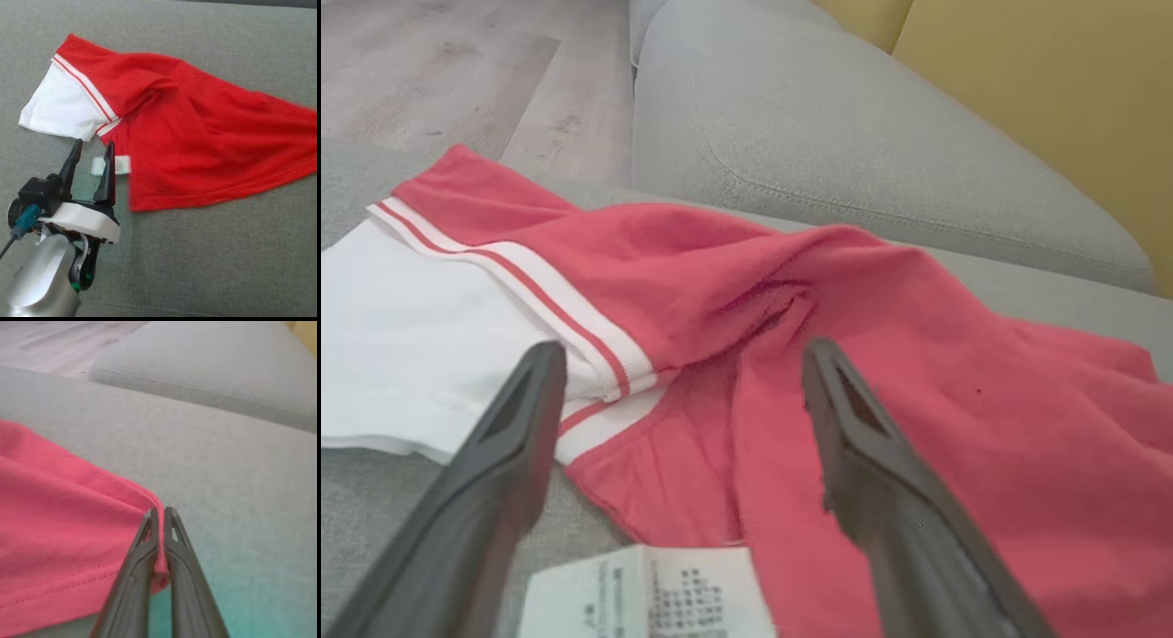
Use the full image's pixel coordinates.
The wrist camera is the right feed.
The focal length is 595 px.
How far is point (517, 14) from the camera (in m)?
2.313
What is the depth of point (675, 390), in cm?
20.9
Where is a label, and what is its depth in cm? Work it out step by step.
Pixel: (637, 607)
Edge pixels: (519, 621), (761, 594)
Span in the image = sqrt((761 - 519)^2 + (621 - 594)^2) = 244 px
True span: about 6.1 cm
Depth = focal length * true span / span in the image = 595 * 6.1 / 244 = 14.9 cm
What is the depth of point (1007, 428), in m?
0.185
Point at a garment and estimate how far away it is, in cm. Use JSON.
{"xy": [996, 430], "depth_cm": 18.6}
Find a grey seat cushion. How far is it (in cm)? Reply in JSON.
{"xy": [839, 138], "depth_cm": 63.8}
